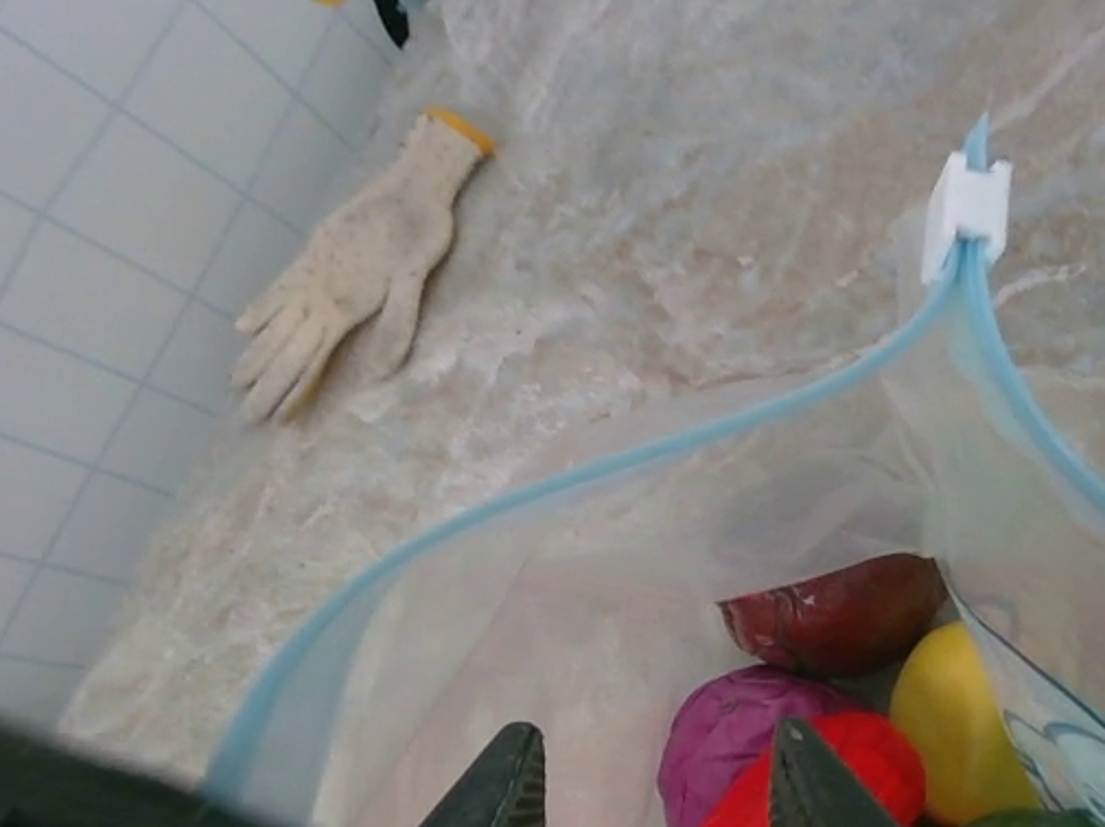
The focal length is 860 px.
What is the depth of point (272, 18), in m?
0.61
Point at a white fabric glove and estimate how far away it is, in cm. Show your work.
Pixel: (355, 278)
Opposite edges: (249, 419), (490, 148)
Size in the image = √((490 - 249)² + (419 - 148)²) = 363 px
Real size ≈ 23.3 cm
Depth = focal length · real size / size in the image = 860 · 23.3 / 363 = 55.2 cm
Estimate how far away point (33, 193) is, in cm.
51.9
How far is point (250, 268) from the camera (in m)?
0.64
